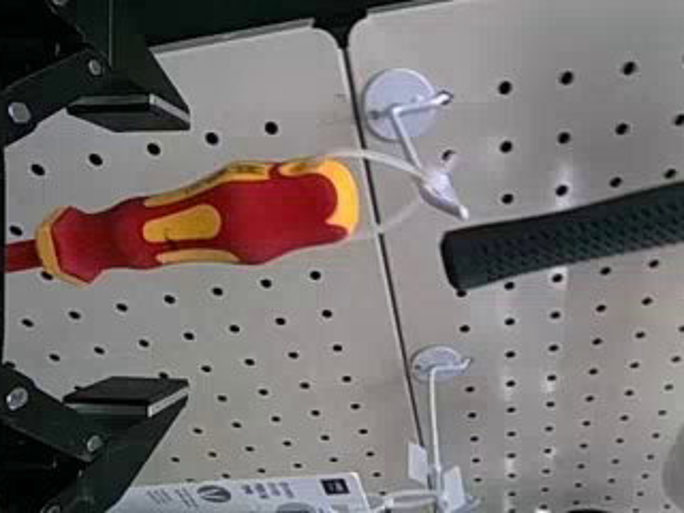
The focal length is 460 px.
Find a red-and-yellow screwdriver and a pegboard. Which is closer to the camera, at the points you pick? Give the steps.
Red-and-yellow screwdriver: at (251, 223), depth ≈ 13.7 cm
Pegboard: at (537, 353), depth ≈ 31.2 cm
Compare the depths: 13.7 < 31.2
Closer: red-and-yellow screwdriver
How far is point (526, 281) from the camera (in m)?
0.279
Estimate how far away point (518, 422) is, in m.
0.352
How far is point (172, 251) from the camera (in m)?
0.142
